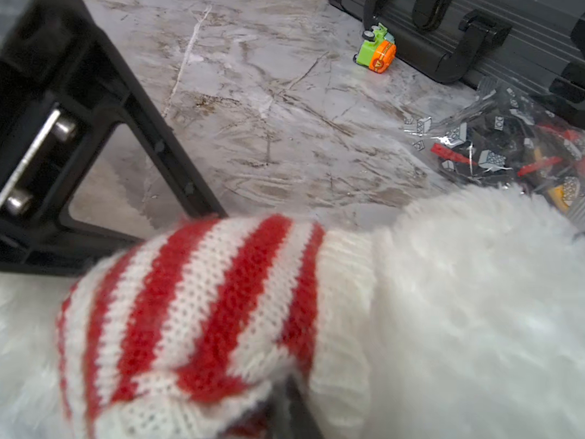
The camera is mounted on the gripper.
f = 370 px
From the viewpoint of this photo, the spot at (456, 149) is 29.6 cm away.
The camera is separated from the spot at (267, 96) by 35.0 cm.
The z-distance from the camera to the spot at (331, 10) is 48.7 cm.
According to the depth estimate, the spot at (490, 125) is 29.6 cm from the camera.
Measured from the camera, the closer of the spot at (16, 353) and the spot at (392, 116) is the spot at (16, 353).
